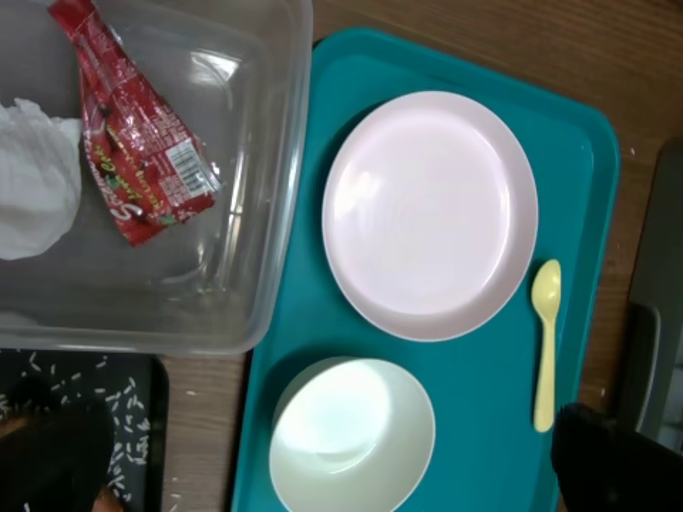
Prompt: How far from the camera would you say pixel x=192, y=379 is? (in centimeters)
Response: 31.4 centimeters.

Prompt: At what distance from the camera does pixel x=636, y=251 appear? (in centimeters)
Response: 46.4 centimeters.

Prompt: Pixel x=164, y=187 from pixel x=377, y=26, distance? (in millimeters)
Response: 198 millimeters.

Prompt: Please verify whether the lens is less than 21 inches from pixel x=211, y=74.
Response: Yes.

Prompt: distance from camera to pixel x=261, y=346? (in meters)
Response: 0.319 meters.

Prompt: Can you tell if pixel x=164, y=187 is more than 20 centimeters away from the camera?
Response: Yes.

